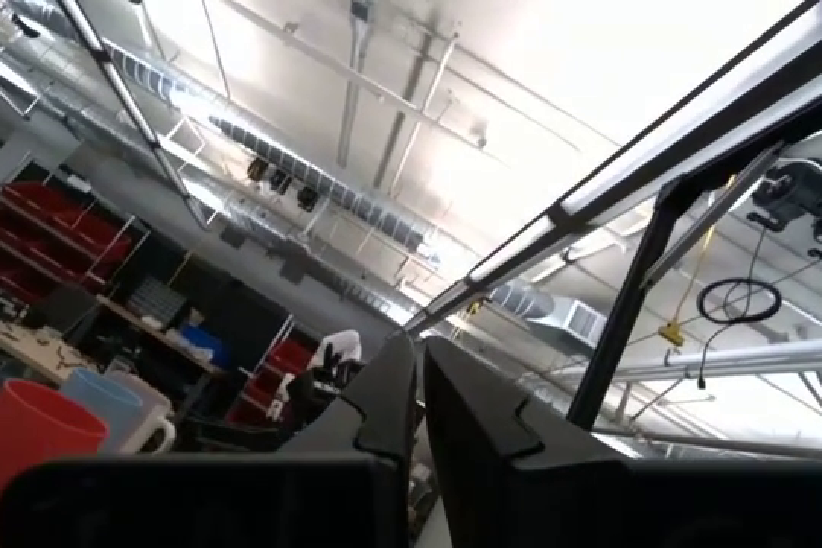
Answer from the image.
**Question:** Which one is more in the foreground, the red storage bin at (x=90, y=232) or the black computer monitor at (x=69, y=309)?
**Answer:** The black computer monitor

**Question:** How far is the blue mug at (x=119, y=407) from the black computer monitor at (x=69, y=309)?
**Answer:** Approximately 365.8 cm

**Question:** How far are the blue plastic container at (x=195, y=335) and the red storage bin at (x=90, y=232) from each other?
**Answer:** Approximately 137.6 cm

